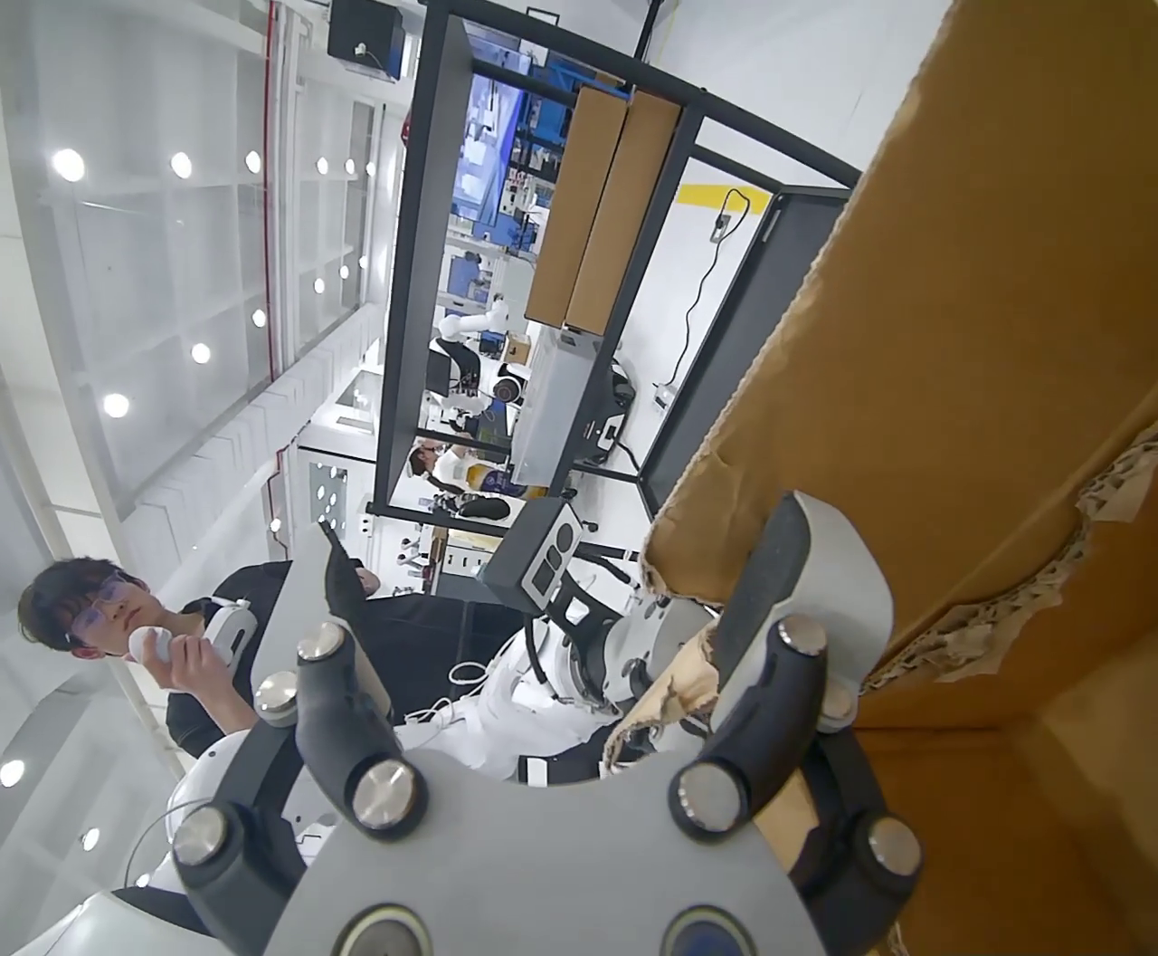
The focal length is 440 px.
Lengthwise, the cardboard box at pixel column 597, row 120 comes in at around 30.5 cm.
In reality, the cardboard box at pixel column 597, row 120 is 6.4 cm wide.
